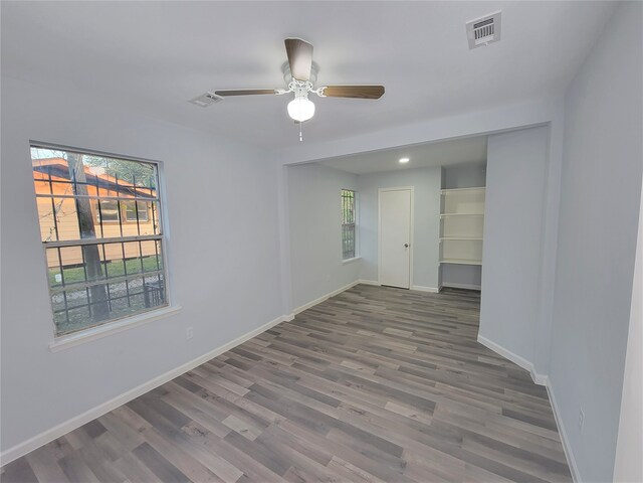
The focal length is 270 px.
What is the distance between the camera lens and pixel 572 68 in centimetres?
179

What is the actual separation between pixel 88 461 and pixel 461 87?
12.3ft

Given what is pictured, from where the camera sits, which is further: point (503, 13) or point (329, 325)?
point (329, 325)

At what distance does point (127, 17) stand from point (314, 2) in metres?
0.91

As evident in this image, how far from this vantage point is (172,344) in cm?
273

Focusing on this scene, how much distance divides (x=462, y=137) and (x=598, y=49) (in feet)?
4.02

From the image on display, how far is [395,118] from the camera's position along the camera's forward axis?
267 centimetres

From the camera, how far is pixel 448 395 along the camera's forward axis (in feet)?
7.69

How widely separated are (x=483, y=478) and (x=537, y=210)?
2291 mm

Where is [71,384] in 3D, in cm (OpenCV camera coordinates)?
(-193, 111, 206)

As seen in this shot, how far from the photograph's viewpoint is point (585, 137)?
1687 millimetres

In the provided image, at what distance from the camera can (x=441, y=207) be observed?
541 centimetres

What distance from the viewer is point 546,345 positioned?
243cm

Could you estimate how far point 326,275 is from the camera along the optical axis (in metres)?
5.20

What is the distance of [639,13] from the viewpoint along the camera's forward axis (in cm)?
106

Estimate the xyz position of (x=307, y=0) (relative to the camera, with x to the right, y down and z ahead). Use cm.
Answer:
(-6, -108, 120)

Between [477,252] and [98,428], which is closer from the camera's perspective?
[98,428]

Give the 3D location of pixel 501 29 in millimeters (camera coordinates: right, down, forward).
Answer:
(952, -1116, 1408)

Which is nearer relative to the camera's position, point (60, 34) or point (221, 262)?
point (60, 34)

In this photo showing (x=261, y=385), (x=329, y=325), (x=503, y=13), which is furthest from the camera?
(x=329, y=325)

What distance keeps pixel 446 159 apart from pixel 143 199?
4.53 meters

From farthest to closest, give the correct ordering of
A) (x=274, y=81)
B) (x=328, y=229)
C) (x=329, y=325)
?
1. (x=328, y=229)
2. (x=329, y=325)
3. (x=274, y=81)

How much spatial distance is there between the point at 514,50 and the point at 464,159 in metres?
3.40
